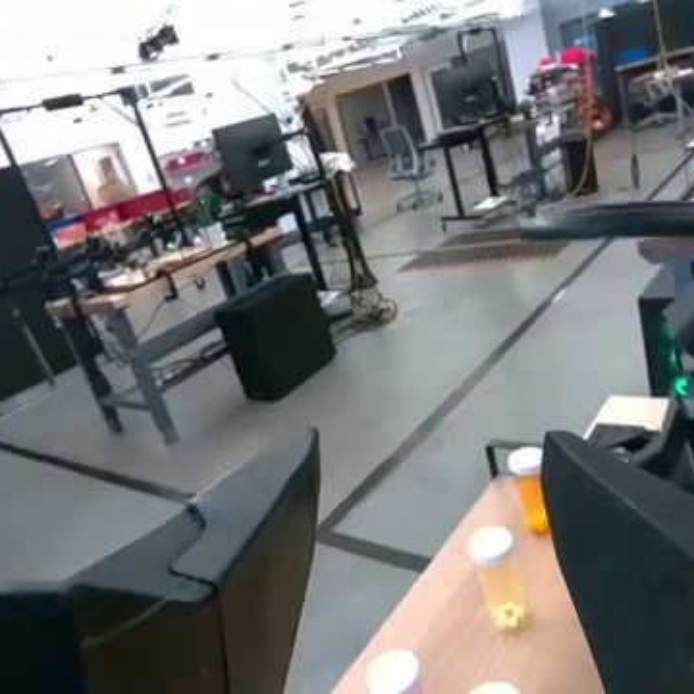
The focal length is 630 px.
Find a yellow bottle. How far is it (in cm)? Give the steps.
Position in the image: (490, 542)
Edge pixels: (488, 526), (507, 631)
Span in pixels = √((507 − 488)² + (631 − 526)²) = 107 px
Real span ≈ 6.8 cm
Depth = focal length × real span / span in pixels = 630 × 6.8 / 107 = 40.0 cm
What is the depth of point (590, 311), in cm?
342.2
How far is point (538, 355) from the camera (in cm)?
309.4
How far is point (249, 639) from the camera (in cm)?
6.8
